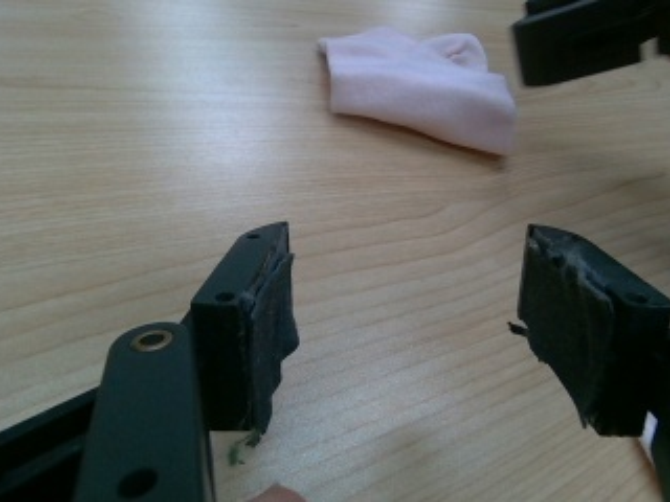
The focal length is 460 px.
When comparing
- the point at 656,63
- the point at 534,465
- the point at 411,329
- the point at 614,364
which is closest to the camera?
the point at 614,364

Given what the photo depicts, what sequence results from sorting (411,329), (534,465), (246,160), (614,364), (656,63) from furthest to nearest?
(656,63) → (246,160) → (411,329) → (534,465) → (614,364)

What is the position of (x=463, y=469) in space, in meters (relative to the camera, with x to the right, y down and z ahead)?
(0.033, 0.056, 0.114)

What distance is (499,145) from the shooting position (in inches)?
7.92

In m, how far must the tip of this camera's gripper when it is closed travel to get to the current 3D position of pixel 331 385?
0.040

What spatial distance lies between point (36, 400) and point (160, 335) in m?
0.060

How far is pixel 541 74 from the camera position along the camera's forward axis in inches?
6.27

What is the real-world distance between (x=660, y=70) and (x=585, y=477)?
387mm

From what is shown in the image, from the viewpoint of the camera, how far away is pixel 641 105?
0.304 meters

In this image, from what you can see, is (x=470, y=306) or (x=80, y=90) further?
(x=80, y=90)

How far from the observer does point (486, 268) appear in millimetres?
164

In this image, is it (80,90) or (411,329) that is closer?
(411,329)

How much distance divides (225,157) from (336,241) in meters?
0.055

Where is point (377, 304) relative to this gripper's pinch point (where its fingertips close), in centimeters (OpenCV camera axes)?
(-0.3, 1.5, 3.2)

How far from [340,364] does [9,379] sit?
0.078 m

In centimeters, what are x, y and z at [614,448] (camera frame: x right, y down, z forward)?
(8.1, 5.7, 12.6)

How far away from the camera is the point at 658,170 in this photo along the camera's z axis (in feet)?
0.806

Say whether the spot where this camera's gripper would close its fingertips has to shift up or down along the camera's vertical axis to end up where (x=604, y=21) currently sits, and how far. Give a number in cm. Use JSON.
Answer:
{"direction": "up", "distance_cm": 7.8}

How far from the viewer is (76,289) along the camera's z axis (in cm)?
12.6

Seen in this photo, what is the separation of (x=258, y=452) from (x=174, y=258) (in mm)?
63

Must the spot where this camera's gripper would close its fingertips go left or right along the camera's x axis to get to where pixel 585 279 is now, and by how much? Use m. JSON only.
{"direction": "right", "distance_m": 0.025}

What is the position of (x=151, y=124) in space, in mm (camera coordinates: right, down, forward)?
(-70, -48, 178)

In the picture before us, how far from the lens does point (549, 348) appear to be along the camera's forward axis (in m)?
0.085

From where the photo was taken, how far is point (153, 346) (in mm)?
68

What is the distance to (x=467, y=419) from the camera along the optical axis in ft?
0.406

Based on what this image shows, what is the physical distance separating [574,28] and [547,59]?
0.012 m
